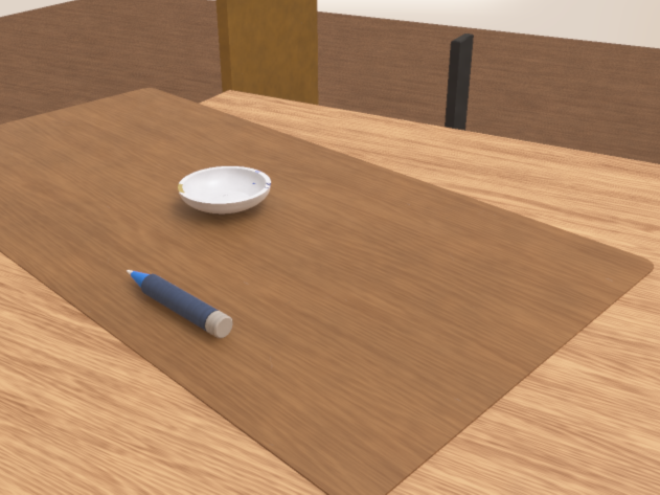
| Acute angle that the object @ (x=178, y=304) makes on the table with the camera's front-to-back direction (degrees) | 48° |
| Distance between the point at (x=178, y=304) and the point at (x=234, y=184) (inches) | 8.3 inches |
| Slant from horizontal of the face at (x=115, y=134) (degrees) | 0° |
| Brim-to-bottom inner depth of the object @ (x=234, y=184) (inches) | 0.6 inches |
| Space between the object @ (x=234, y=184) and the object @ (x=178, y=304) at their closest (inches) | 4.0 inches |
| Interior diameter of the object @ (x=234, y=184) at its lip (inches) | 2.9 inches |
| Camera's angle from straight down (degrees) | 62° |
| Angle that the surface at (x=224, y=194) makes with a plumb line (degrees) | 88° |
